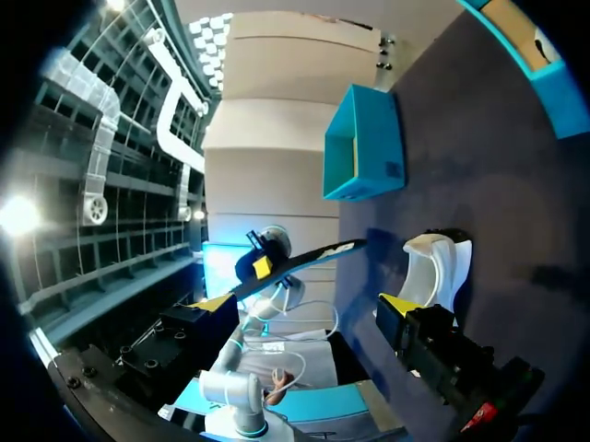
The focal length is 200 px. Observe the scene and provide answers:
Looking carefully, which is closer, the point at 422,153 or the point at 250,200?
the point at 422,153

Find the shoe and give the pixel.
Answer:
(438, 267)

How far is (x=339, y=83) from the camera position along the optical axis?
5.755 ft

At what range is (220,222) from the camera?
6.401 ft

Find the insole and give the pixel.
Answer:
(309,260)

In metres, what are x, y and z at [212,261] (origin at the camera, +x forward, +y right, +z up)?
(1.698, -0.922, -0.342)

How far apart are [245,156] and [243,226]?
0.755 meters

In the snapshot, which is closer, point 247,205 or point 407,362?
point 407,362

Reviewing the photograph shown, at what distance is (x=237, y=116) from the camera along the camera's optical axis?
168.3 centimetres

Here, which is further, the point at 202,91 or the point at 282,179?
the point at 202,91

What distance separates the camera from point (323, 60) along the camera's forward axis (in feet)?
5.098

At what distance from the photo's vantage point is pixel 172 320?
0.063m

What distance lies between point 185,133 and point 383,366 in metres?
6.778

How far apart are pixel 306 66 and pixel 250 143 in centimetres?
111.4

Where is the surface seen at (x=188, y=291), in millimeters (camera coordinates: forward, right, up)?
(5620, -4191, -2279)

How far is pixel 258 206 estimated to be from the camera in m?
1.952

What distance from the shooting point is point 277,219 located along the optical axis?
2.042m

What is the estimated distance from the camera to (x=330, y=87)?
179.1 cm

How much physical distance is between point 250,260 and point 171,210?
6584mm
